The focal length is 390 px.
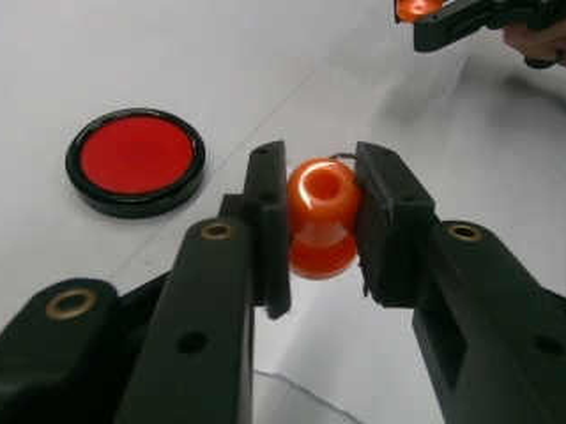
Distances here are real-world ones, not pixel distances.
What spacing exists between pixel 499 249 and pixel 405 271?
19mm

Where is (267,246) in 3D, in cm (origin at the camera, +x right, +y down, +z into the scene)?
(-0.3, 0.7, 7.7)

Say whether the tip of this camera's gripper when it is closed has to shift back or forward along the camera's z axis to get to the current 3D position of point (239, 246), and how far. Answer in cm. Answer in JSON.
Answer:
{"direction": "back", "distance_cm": 3.9}

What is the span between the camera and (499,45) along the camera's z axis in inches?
14.06

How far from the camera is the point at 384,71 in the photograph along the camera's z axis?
30.3 centimetres

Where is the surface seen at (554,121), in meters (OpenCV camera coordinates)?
(0.216, -0.072, 0.297)

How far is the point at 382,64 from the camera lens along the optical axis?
1.010ft

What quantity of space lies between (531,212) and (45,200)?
27.6 cm

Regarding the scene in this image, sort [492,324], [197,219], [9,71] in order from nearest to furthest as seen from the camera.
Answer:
1. [492,324]
2. [197,219]
3. [9,71]

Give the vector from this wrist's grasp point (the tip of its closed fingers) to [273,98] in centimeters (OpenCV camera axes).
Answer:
(-1.4, -7.4, 15.6)

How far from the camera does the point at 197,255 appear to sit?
67mm

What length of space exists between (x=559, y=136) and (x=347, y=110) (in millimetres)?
168

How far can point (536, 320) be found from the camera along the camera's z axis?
2.03 inches

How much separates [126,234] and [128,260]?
0.049ft

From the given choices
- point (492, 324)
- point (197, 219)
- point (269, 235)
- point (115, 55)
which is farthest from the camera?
point (115, 55)

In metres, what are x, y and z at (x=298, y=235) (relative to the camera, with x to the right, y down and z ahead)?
(0.004, 0.006, 0.098)

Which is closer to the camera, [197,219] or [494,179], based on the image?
[197,219]

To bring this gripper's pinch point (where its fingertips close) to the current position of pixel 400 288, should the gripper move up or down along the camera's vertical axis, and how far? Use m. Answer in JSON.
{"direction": "down", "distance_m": 0.021}

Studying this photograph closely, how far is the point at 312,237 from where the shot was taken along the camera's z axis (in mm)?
97

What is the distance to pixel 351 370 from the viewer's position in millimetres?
164

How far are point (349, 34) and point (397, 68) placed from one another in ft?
0.178

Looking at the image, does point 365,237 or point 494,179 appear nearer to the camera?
point 365,237

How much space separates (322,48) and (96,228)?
0.730ft

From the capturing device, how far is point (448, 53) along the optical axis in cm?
33.3

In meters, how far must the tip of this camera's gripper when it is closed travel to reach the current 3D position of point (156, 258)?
0.104

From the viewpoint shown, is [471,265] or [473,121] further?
[473,121]

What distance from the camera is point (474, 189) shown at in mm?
239
